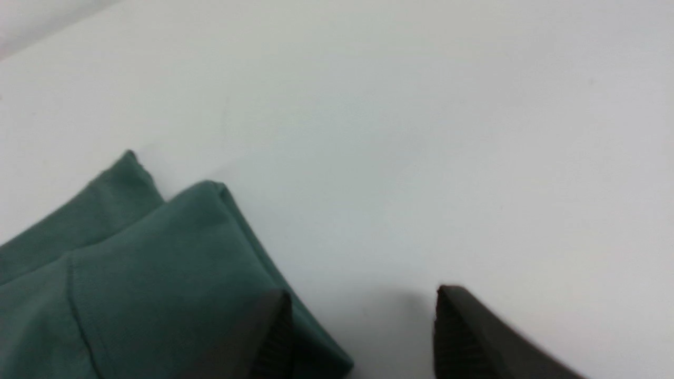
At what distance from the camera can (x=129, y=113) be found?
17.5 cm

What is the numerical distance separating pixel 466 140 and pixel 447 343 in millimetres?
56

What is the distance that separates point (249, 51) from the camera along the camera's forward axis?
0.568 feet

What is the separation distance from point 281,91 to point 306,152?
0.028 meters

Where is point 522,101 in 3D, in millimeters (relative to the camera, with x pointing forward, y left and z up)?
(133, -49, 27)

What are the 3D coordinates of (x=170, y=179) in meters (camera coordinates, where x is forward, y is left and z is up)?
(0.155, 0.057, 0.006)

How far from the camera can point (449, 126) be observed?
0.136 metres

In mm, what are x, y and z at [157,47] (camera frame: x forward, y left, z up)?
(188, 74, 59)

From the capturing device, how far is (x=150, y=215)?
5.87 inches

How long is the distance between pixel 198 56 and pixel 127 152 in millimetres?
45

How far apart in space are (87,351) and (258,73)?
0.332 ft

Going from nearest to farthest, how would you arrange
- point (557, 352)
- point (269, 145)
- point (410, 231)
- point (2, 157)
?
1. point (557, 352)
2. point (410, 231)
3. point (269, 145)
4. point (2, 157)

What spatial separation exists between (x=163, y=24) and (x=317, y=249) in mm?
125

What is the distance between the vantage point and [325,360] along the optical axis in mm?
114

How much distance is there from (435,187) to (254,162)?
5.7cm

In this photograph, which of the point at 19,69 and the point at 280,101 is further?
the point at 19,69

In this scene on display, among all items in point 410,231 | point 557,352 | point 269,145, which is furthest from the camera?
point 269,145

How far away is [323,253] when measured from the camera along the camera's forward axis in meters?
0.128

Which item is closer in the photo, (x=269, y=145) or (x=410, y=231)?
(x=410, y=231)

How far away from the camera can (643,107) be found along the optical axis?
0.123 meters

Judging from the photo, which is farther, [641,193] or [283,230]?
[283,230]

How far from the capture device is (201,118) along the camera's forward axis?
0.164 m

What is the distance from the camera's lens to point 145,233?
145 millimetres
